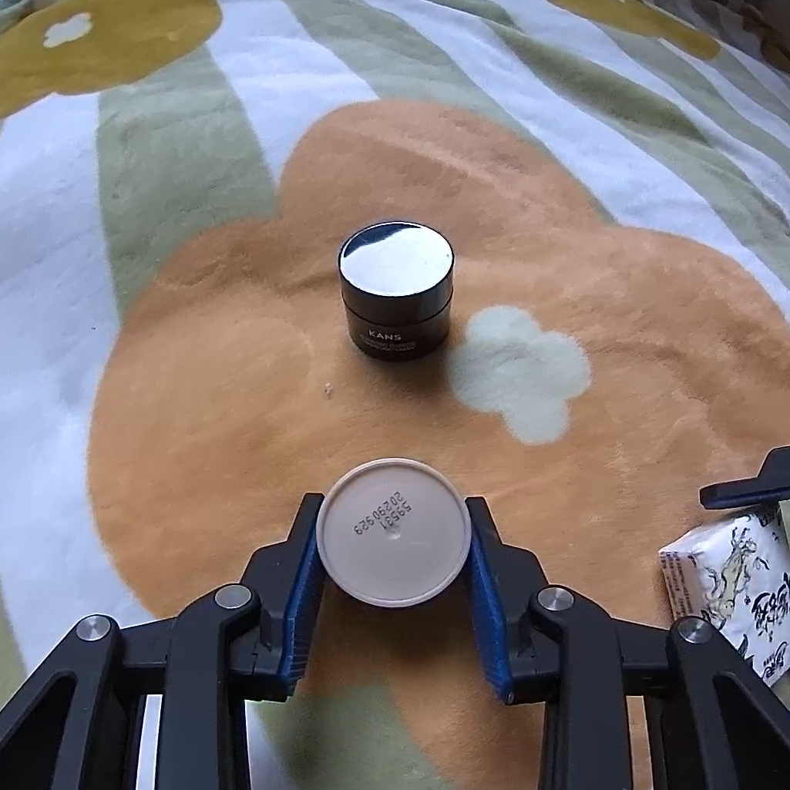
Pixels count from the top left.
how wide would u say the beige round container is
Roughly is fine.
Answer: About 3 cm.
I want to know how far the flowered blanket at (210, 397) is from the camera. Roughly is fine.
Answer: About 14 cm.
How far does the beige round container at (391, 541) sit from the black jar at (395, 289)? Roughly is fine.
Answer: About 7 cm.
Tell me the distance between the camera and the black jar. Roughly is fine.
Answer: About 13 cm.
